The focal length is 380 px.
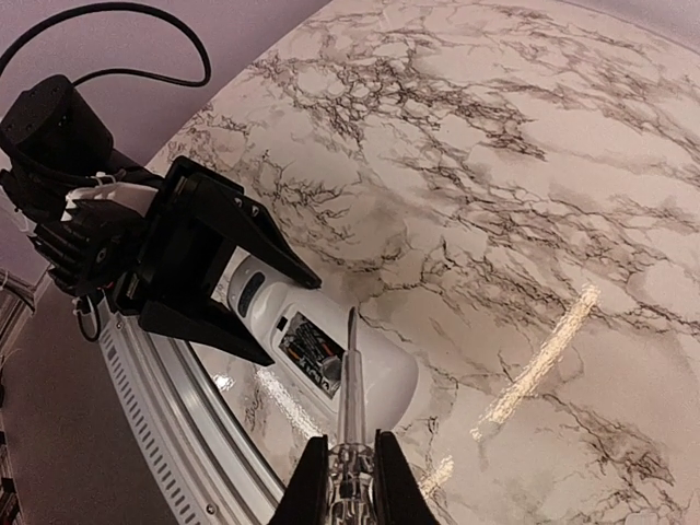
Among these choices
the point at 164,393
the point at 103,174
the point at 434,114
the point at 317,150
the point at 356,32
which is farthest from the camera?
the point at 356,32

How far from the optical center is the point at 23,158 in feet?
0.500

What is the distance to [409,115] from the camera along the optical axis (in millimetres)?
412

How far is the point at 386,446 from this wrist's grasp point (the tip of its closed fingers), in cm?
1.6

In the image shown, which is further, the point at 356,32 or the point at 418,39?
the point at 356,32

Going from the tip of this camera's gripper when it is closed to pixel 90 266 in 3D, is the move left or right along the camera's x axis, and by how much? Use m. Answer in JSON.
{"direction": "left", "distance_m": 0.102}

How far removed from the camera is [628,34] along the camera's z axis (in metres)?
0.347

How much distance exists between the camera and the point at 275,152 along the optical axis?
470 millimetres

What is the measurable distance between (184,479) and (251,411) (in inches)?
4.35

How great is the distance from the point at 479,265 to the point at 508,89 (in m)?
0.228

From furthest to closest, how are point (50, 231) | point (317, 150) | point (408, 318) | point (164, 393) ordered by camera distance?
point (317, 150) → point (164, 393) → point (408, 318) → point (50, 231)

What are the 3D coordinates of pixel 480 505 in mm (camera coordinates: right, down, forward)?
(101, 178, 221)

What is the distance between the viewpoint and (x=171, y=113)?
0.647 m

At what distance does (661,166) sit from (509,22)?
1.006 ft

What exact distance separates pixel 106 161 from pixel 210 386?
0.792ft

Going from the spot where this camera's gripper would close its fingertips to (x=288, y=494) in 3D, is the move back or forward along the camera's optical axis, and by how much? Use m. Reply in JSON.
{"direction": "back", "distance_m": 0.029}

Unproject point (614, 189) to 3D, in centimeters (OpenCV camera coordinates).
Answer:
(25.2, -6.5, 28.2)

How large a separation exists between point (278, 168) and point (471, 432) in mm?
360

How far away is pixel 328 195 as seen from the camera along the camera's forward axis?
40.1 centimetres

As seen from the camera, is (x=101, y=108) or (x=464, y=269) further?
(x=101, y=108)

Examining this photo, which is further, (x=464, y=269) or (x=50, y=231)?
(x=464, y=269)

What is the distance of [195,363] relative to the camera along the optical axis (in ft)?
1.217

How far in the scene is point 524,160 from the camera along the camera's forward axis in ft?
1.087

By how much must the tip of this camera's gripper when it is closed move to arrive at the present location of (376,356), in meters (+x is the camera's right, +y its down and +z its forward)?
(0.012, -0.011, 0.059)

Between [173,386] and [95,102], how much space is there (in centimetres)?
51.5

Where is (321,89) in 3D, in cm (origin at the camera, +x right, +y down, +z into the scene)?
(-3.0, -24.3, 49.9)

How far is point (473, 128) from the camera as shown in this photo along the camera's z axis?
371mm
